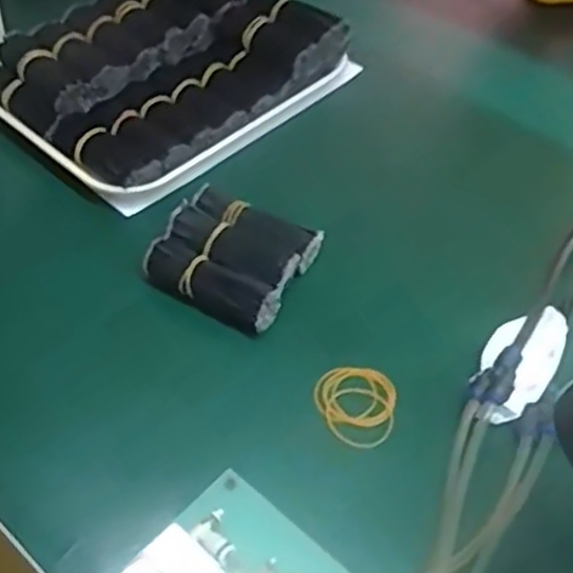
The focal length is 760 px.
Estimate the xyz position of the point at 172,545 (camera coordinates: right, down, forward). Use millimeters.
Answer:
(-62, 141, 402)

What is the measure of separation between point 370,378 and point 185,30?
380 mm

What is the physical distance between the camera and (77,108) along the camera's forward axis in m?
0.646

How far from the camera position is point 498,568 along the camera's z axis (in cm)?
44.1

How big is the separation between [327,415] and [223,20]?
16.72 inches

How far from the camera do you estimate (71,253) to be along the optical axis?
2.183ft

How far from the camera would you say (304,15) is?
2.467ft

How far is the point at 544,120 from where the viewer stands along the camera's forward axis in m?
0.927

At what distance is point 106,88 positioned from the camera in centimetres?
65.9

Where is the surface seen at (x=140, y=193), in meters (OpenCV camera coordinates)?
(-0.119, -0.075, 0.610)

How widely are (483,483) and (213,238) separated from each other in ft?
0.827

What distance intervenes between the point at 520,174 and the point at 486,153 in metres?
0.048

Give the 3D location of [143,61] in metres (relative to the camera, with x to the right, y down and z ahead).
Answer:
(-0.129, -0.200, 0.678)

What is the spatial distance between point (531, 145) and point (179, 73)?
43.7cm

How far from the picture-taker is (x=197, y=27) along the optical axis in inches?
28.31

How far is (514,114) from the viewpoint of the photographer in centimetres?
94.0

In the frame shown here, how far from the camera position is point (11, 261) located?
2.147 feet
